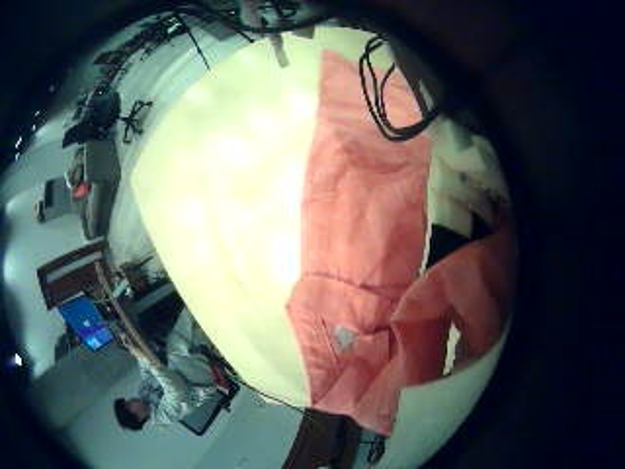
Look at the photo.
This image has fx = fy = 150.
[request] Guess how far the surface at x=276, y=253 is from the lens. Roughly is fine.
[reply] Roughly 0.17 m.
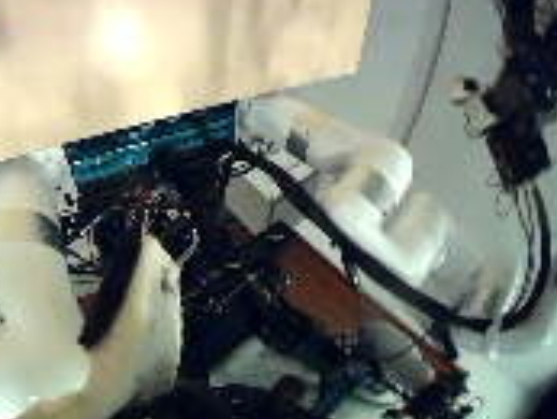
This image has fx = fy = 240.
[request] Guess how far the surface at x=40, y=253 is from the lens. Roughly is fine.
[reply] Roughly 0.16 m.
